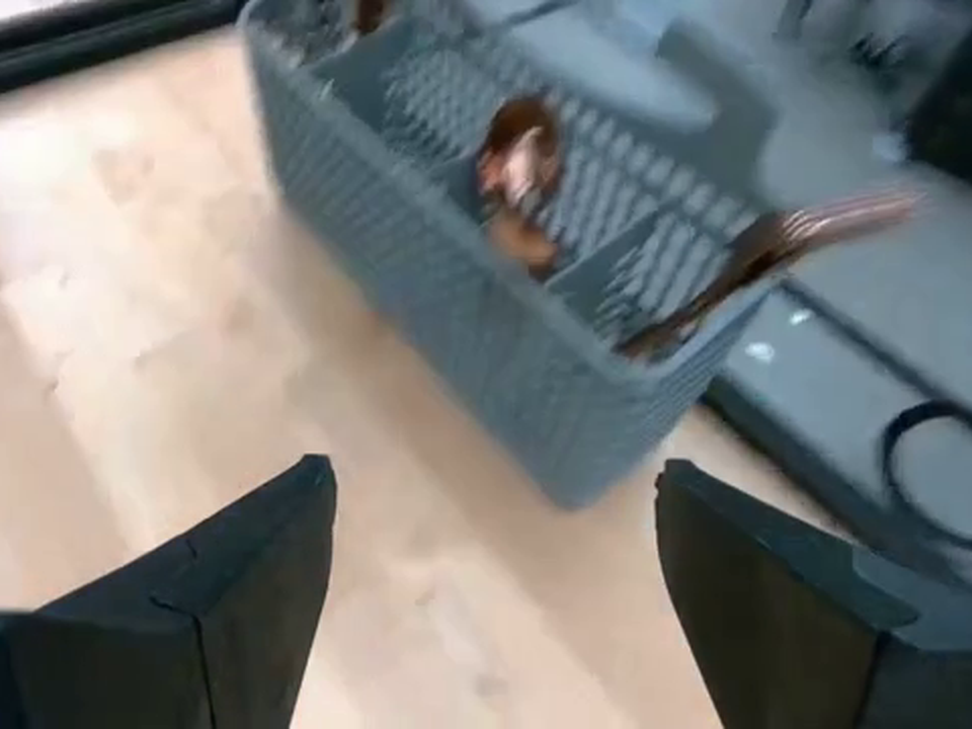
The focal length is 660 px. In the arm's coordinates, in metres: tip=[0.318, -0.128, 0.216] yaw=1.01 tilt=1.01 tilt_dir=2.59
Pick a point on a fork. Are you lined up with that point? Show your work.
Fork: pixel (798, 231)
Where the gripper would land if it went straight down: (462, 718)
Error right in the picture ≈ 0.125 m
Error up in the picture ≈ 0.139 m
Picture right, in the arm's axes = (cos(yaw), sin(yaw)) = (cos(1.01), sin(1.01)) = (0.532, 0.847)
Picture up, in the arm's axes = (-sin(yaw), cos(yaw)) = (-0.847, 0.532)
Move = error right × picture right + error up × picture up = 0.125 × (0.532, 0.847) + 0.139 × (-0.847, 0.532) = (-0.051, 0.180) m
Target = tip + move = (0.318, -0.128) + (-0.051, 0.180) = (0.267, 0.052) m
Length of the move = √((-0.051)² + 0.180²) = 0.187 m
Lined up (within 0.02 m)? 0.187 ≥ 0.02, so no
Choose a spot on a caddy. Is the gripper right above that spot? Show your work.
Caddy: pixel (553, 322)
Where the gripper would land if it went straight down: (462, 718)
Error right in the picture ≈ 0.037 m
Error up in the picture ≈ 0.131 m
Picture right, in the arm's axes = (cos(yaw), sin(yaw)) = (cos(1.01), sin(1.01)) = (0.532, 0.847)
Picture up, in the arm's axes = (-sin(yaw), cos(yaw)) = (-0.847, 0.532)
Move = error right × picture right + error up × picture up = 0.037 × (0.532, 0.847) + 0.131 × (-0.847, 0.532) = (-0.091, 0.101) m
Target = tip + move = (0.318, -0.128) + (-0.091, 0.101) = (0.227, -0.027) m
Length of the move = √((-0.091)² + 0.101²) = 0.136 m
Lined up (within 0.02 m)? 0.136 ≥ 0.02, so no
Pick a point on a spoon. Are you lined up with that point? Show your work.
Spoon: pixel (515, 165)
Where the gripper would land if it went straight down: (462, 718)
Error right in the picture ≈ 0.027 m
Error up in the picture ≈ 0.228 m
Picture right, in the arm's axes = (cos(yaw), sin(yaw)) = (cos(1.01), sin(1.01)) = (0.532, 0.847)
Picture up, in the arm's axes = (-sin(yaw), cos(yaw)) = (-0.847, 0.532)
Move = error right × picture right + error up × picture up = 0.027 × (0.532, 0.847) + 0.228 × (-0.847, 0.532) = (-0.179, 0.144) m
Target = tip + move = (0.318, -0.128) + (-0.179, 0.144) = (0.139, 0.016) m
Length of the move = √((-0.179)² + 0.144²) = 0.230 m
Lined up (within 0.02 m)? 0.230 ≥ 0.02, so no
